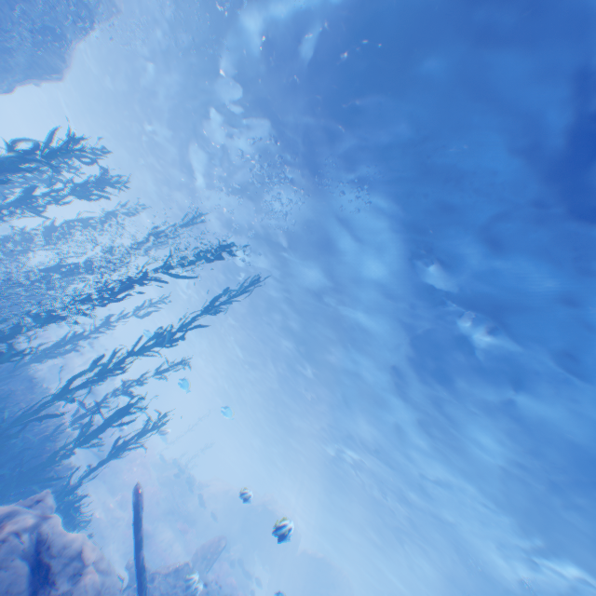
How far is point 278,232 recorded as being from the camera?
15273 mm

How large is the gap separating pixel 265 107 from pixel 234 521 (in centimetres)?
3068

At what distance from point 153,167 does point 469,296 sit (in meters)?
23.3

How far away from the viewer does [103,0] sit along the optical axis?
998 cm

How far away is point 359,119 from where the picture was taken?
31.1 feet

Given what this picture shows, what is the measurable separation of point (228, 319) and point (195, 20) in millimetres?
19683

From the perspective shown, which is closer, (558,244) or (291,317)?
(558,244)

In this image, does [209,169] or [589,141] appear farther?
[209,169]

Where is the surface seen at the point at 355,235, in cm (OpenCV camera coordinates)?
(227, -249, 1180)

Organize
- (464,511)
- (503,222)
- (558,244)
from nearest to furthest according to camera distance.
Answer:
(558,244) → (503,222) → (464,511)

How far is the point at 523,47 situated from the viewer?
20.5ft

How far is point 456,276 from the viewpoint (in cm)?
962

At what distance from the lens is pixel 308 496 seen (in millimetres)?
35406

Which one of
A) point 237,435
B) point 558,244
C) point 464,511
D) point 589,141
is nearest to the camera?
point 589,141

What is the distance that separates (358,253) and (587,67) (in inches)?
299

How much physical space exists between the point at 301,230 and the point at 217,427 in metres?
58.2

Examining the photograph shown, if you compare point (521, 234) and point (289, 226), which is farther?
point (289, 226)

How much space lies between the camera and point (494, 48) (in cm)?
657

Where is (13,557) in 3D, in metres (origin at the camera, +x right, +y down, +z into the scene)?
(-4.02, 3.66, 4.21)

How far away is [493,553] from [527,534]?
3.70 m

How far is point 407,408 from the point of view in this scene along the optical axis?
14.5 m

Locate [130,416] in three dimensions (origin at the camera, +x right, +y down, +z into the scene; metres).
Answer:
(-16.43, 11.67, 29.30)

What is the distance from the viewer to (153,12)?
46.6 feet
